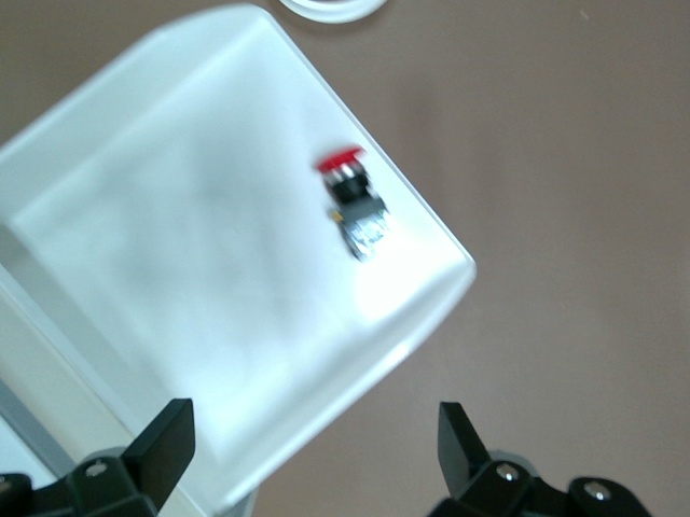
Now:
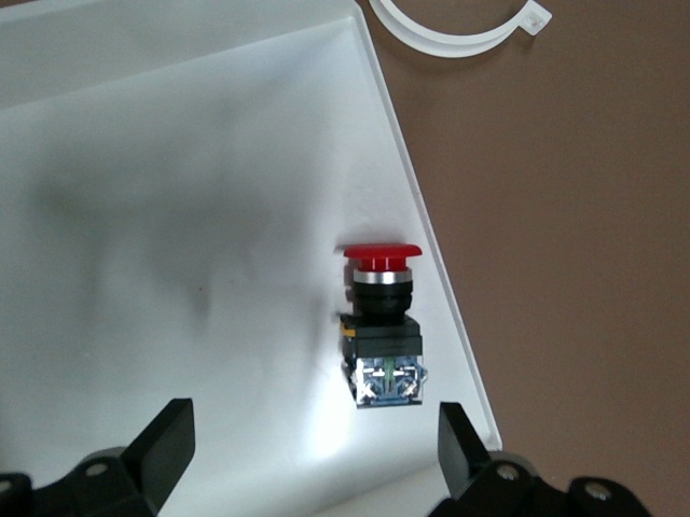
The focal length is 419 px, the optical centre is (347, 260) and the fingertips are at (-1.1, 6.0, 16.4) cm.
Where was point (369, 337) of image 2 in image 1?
[349, 213]
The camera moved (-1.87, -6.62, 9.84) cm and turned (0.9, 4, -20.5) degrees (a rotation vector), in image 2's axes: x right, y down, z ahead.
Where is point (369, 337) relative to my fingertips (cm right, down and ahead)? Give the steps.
Match in image 1: (349, 213)
Lens distortion: small
Without the rotation = (349, 213) rotated by (-0.9, -4, 20.5) degrees = (336, 218)
Disparity in y = 218 - 337 = -119 px
Pixels from centre = 218 - 260 = -42 px
Depth = (focal length × move down - pixels from centre × move ahead) / disparity = (419 × (-6.62) - (-42) × 9.84) / (-119) = (-2773.78 - (-413.28)) / (-119) = -2360.5 / (-119) = 19.8 cm
Right of the camera = (x - centre x) × depth / focal length = (369 - 347) × 19.8 / 419 = 1.0 cm
Down from the camera = (y - centre y) × depth / focal length = (337 - 260) × 19.8 / 419 = 3.6 cm
From the fingertips = (right, down, depth) - fingertips = (1.0, 3.6, 19.8) - (-1.1, 6.0, 16.4) = (2.1, -2.4, 3.4) cm
Would closing now pinch that exact spot? no
